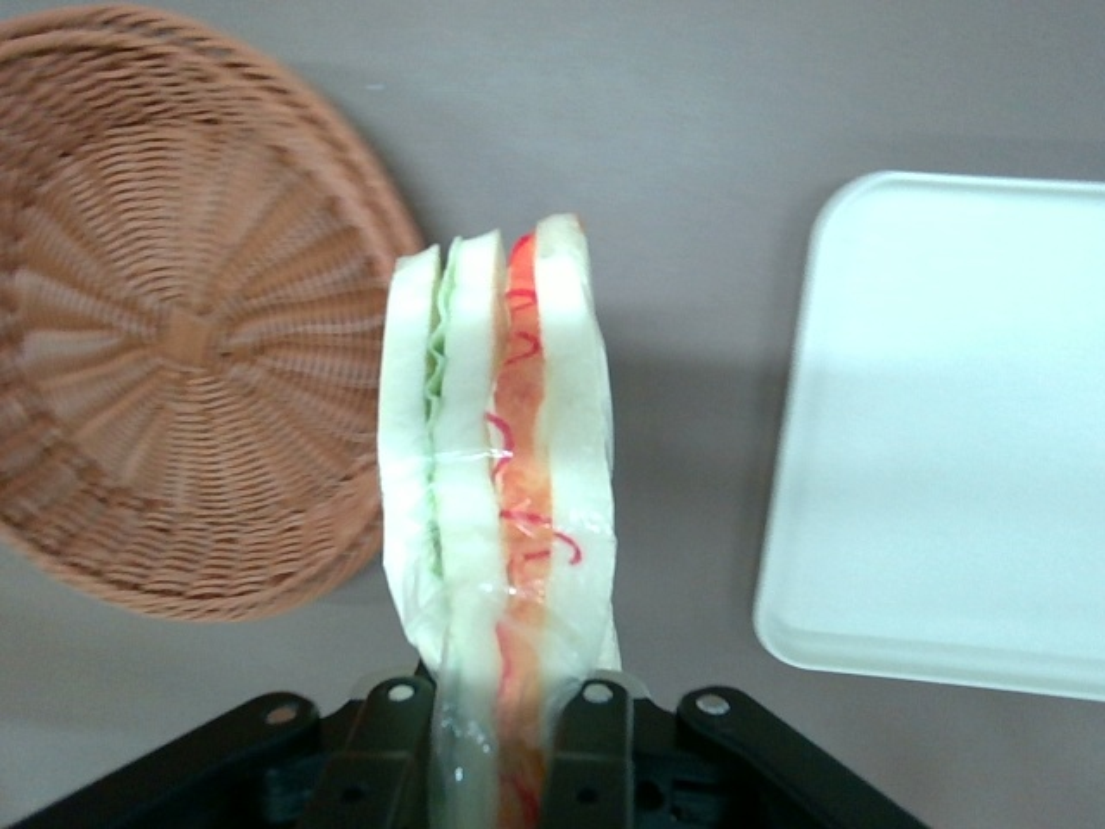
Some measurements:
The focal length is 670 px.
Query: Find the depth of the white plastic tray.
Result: 35.6 cm.
